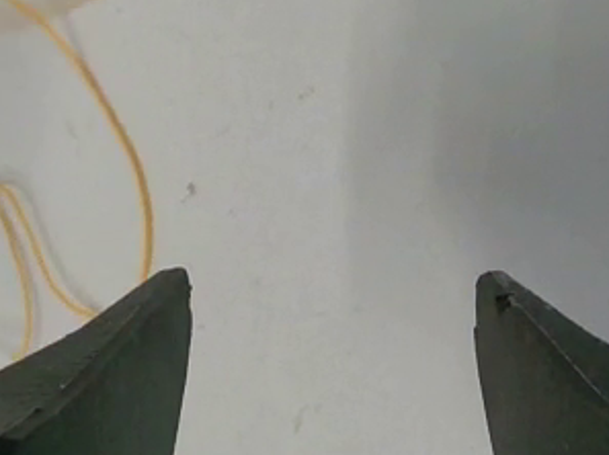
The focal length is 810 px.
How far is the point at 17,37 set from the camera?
12.50 inches

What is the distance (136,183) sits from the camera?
28.2 cm

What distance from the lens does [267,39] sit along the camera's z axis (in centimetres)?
22.8

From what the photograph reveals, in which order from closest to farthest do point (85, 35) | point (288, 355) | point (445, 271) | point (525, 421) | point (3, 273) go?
point (525, 421) → point (445, 271) → point (288, 355) → point (85, 35) → point (3, 273)

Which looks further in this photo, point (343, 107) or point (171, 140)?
point (171, 140)

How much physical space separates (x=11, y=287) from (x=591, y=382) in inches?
12.37

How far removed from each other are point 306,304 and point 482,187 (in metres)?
0.071

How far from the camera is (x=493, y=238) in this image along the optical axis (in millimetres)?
192

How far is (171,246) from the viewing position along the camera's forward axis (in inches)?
10.85

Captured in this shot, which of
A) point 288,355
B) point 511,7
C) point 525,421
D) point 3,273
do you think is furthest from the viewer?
point 3,273

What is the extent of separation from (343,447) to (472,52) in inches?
4.80

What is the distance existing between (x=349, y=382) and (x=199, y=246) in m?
0.070

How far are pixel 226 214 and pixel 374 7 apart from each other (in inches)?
3.33

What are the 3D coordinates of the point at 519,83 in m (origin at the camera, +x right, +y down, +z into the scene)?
(0.049, -0.033, 0.179)

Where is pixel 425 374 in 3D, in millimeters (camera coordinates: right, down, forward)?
(31, 38, 213)

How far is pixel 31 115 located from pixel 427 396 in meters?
0.199

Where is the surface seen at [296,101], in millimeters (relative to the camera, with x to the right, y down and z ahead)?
(-3, -36, 225)

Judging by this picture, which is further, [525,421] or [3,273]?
[3,273]

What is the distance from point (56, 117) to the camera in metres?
0.308

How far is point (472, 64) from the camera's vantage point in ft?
0.609

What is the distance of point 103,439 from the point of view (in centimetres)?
9.6

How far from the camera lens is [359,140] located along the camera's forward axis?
213 millimetres
